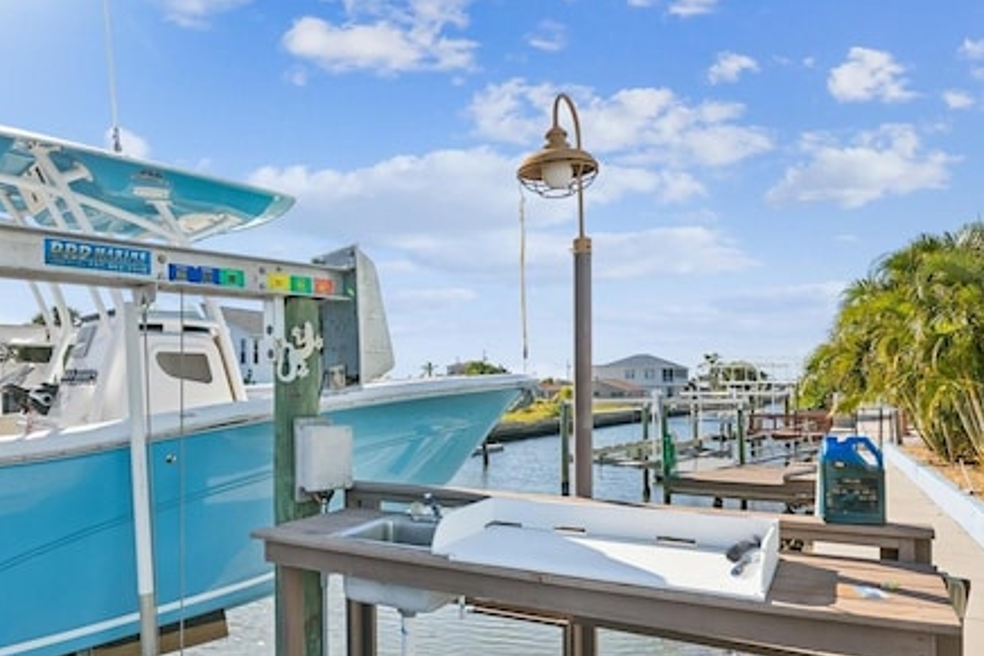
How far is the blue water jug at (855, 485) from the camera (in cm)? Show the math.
Opposite edges: (850, 434), (850, 524)
True span ≈ 32.7 cm
Span in the image = 524 - 434 = 90 px
Focal length ≈ 700 px
Depth = focal length · true span / span in the image = 700 · 32.7 / 90 = 254.3 cm
